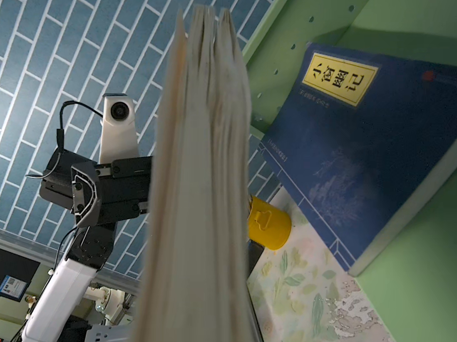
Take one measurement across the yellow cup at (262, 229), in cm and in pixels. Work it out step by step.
True size ≈ 8.4 cm
Endpoints: (256, 242), (274, 207)
Apparent size = sqrt((274 - 256)^2 + (242 - 207)^2) = 39 px
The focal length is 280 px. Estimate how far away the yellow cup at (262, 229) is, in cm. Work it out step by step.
Distance from the camera = focal length * true size / apparent size = 280 * 8.4 / 39 = 60.3 cm
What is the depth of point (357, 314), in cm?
43.9
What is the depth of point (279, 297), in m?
0.591
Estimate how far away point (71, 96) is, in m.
0.655
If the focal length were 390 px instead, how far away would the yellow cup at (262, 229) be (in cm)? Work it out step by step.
Distance from the camera = focal length * true size / apparent size = 390 * 8.4 / 39 = 84.0 cm
